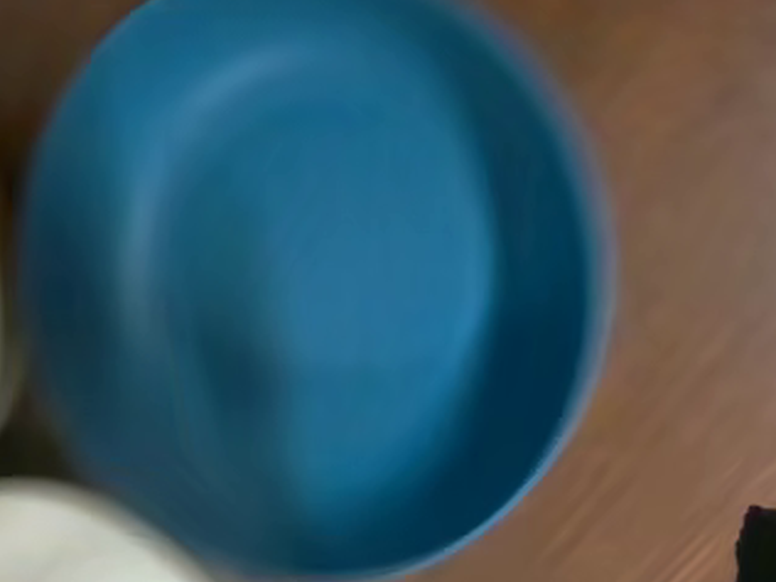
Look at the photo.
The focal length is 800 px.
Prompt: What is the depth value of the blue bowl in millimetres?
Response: ~298 mm

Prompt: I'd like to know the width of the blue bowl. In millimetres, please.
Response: ~207 mm

